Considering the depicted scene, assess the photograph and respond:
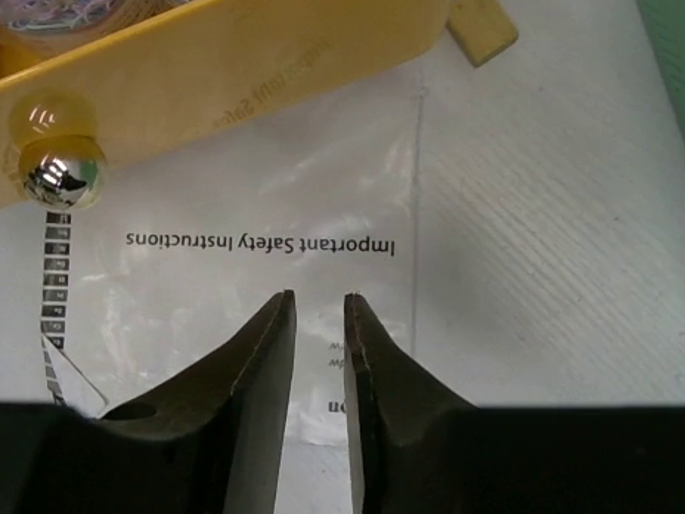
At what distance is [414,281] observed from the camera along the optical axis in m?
0.273

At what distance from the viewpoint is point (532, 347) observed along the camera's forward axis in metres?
0.264

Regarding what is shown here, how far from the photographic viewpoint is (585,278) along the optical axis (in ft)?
0.848

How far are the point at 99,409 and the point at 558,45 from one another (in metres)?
0.275

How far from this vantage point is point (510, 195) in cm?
26.4

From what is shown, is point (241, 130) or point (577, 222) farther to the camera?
point (241, 130)

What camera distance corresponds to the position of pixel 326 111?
0.277 meters

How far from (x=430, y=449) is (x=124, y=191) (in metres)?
0.282

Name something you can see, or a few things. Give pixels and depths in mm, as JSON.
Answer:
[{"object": "safety booklet", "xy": [256, 242], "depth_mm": 284}]

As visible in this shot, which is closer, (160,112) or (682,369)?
(160,112)

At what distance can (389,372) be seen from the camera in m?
0.094

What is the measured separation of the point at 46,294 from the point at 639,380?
28.2cm

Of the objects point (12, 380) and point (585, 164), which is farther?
point (12, 380)

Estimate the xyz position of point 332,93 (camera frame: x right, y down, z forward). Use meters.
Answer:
(-0.005, -0.078, 0.276)

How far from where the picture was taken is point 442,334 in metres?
0.272

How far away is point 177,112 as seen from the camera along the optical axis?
0.154 metres

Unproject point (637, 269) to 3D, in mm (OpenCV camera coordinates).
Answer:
(130, 6, 254)

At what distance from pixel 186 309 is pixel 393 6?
0.199 meters
